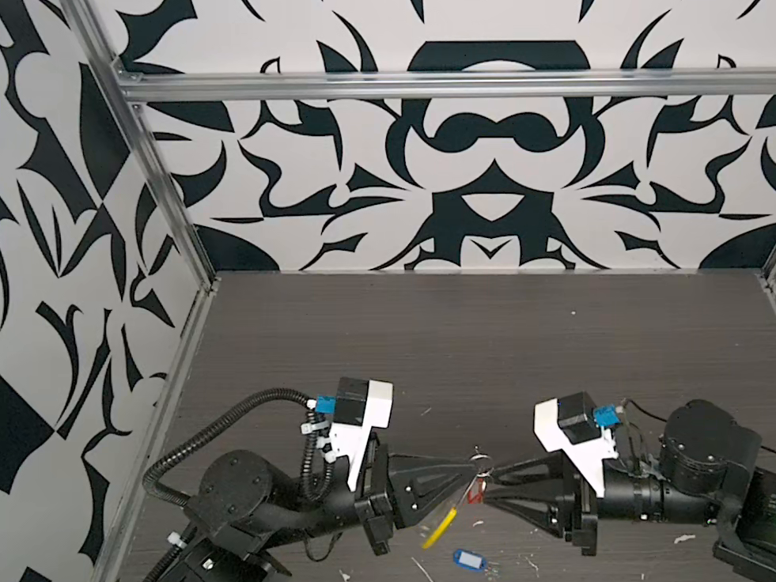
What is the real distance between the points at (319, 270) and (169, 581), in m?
0.831
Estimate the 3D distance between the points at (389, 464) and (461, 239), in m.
0.755
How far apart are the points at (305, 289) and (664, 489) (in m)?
0.920
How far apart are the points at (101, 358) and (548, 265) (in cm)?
83.3
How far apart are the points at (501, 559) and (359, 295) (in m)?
0.605
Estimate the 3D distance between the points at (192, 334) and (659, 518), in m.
0.994
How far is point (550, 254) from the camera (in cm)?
122.4
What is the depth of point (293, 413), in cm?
49.7
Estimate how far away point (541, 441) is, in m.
0.481
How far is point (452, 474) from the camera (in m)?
0.553
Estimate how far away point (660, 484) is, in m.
0.516
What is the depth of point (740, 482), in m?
0.454
